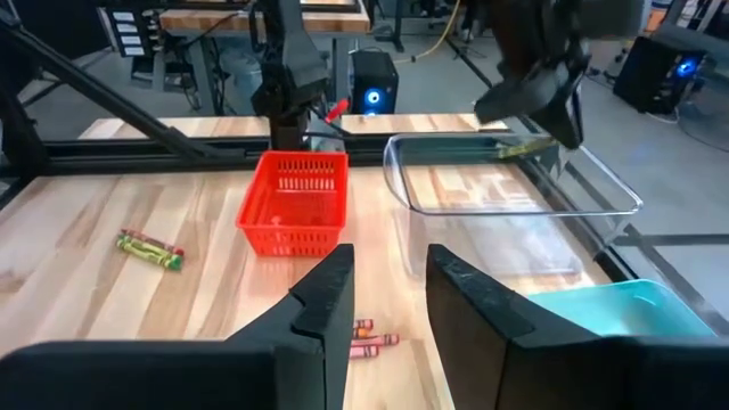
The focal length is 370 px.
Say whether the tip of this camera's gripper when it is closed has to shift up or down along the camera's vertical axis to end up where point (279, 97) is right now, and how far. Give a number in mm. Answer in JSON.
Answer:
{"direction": "up", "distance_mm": 154}

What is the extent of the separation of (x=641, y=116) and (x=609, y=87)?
25.27 inches

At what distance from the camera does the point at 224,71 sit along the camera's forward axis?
164.9 centimetres

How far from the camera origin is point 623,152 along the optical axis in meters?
2.388

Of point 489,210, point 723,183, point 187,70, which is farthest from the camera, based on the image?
point 723,183

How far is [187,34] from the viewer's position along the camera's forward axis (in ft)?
4.547

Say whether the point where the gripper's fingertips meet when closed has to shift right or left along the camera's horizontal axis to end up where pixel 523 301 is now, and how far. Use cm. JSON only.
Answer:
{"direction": "right", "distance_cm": 2.1}

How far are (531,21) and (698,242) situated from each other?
2.061 metres

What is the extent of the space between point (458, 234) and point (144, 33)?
63.18 inches

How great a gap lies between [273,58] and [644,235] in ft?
6.445

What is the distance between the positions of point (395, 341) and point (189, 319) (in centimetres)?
19.6

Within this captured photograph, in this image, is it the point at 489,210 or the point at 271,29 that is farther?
the point at 489,210

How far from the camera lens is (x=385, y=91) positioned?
192.4cm

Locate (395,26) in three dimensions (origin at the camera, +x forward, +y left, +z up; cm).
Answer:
(398.4, -36.4, 188.9)

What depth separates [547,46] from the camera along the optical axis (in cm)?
29.4

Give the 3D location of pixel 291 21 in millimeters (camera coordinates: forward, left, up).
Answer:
(456, 88, 224)

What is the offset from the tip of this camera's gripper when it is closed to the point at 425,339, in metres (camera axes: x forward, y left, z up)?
(0.234, -0.048, -0.111)

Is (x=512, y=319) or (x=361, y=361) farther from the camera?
(x=361, y=361)

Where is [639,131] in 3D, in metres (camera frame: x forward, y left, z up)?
(2.642, -2.008, 0.503)

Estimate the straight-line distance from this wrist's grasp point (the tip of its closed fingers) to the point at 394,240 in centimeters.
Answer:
34.0

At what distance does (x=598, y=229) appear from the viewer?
0.375m

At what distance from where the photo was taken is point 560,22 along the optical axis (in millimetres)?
290

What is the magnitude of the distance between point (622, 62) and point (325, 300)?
4.509 meters

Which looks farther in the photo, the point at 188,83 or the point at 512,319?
the point at 188,83

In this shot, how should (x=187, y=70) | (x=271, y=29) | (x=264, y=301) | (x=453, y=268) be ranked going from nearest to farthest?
(x=453, y=268), (x=264, y=301), (x=271, y=29), (x=187, y=70)

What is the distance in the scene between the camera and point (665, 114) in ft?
9.464

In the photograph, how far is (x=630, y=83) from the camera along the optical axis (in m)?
2.983
